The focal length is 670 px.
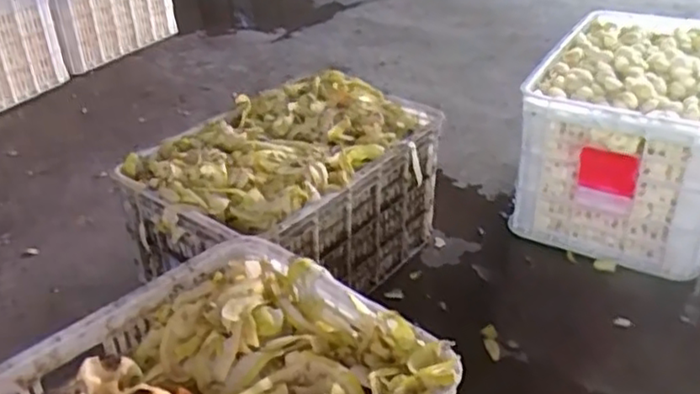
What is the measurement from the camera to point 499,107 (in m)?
1.792

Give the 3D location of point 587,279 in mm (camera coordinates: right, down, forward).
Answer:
(421, 145, 1218)

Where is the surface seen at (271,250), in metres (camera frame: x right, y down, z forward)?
(-0.099, 0.067, 0.832)

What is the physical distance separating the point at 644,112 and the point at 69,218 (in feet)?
3.796

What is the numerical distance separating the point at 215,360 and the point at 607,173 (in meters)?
0.789

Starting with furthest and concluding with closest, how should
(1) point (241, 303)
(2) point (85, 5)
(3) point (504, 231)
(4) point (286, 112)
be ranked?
1. (2) point (85, 5)
2. (3) point (504, 231)
3. (4) point (286, 112)
4. (1) point (241, 303)

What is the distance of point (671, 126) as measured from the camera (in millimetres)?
1101

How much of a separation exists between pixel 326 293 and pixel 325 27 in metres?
1.915

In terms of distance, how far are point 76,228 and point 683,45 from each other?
130.8cm

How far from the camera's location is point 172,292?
79.6 centimetres

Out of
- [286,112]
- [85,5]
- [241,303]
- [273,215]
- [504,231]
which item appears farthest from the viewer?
[85,5]

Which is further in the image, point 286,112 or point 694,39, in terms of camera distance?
point 694,39

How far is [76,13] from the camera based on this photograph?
2.095 m

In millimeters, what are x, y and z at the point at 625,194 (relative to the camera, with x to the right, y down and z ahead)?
(478, -6, 1194)

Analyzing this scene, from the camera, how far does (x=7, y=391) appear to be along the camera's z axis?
2.210 feet

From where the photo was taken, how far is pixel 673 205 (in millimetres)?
1165

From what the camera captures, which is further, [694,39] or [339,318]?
[694,39]

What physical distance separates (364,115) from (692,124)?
0.535m

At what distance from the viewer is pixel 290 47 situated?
86.32 inches

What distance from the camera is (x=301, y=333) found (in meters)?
0.753

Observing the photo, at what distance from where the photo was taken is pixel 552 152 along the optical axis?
1220mm

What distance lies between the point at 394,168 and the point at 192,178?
33.8 cm

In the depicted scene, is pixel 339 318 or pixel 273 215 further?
pixel 273 215
